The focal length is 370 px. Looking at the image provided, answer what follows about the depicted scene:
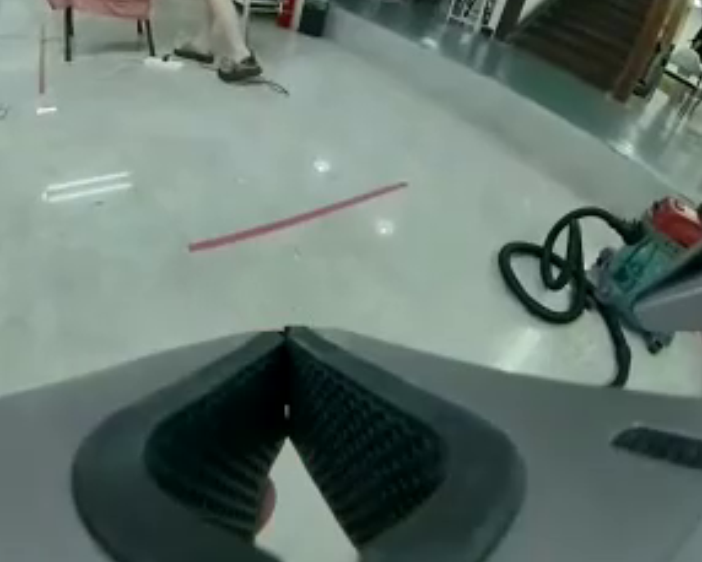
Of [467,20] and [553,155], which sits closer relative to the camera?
[553,155]

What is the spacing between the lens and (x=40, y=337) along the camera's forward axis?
2.215ft

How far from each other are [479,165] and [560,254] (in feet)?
1.994

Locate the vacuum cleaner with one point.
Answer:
(644, 266)

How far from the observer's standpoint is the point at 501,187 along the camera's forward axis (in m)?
1.707

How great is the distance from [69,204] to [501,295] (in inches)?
53.79

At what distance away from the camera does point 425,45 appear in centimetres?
225.0

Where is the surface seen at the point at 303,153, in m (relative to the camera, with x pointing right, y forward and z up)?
(-0.187, 1.437, 0.511)

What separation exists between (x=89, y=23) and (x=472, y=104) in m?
2.810

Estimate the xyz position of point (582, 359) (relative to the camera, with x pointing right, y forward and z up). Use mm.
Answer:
(703, 1133, -272)

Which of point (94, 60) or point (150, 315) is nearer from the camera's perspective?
point (150, 315)

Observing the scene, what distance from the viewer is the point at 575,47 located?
3160 mm

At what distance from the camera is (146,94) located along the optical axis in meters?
1.399

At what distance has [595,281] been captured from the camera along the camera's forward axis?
141.1 cm

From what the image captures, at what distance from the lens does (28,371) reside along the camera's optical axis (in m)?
0.627

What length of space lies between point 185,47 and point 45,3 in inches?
74.35

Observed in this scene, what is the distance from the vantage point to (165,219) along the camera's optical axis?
3.274 feet

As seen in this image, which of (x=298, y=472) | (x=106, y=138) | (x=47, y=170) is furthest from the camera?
(x=106, y=138)
